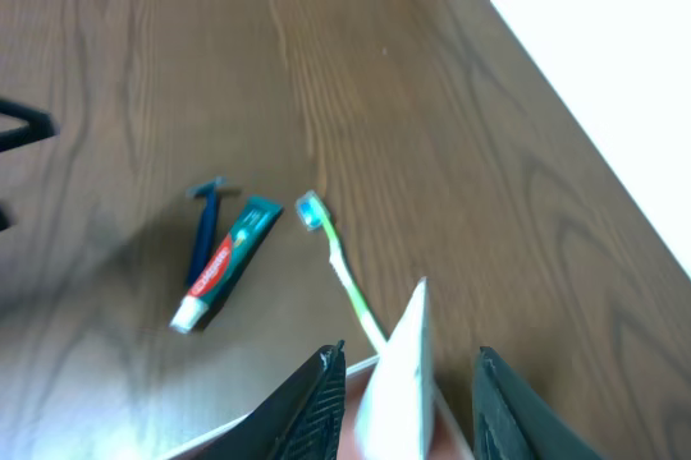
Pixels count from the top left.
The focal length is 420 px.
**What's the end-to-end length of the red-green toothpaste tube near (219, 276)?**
~14.7 centimetres

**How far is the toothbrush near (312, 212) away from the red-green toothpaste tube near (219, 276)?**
~10.8 centimetres

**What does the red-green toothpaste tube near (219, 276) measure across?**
~3.1 centimetres

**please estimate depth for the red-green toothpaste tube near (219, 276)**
~37.0 centimetres

